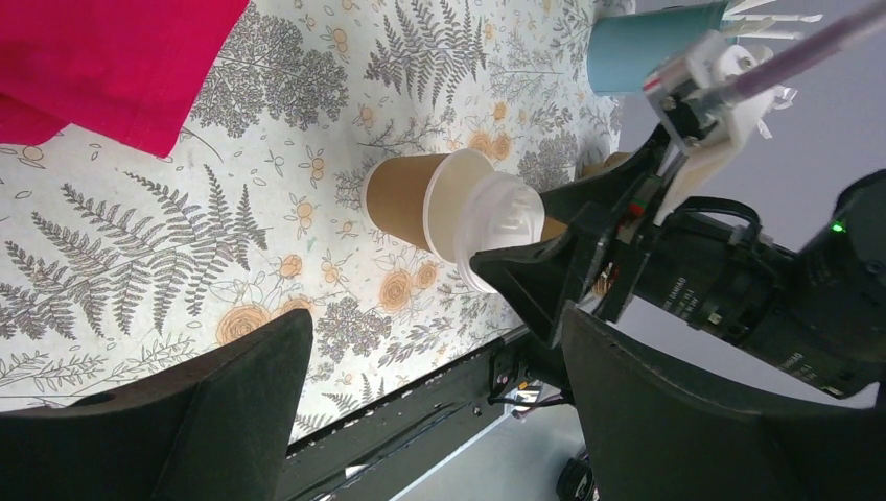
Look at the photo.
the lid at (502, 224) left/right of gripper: right
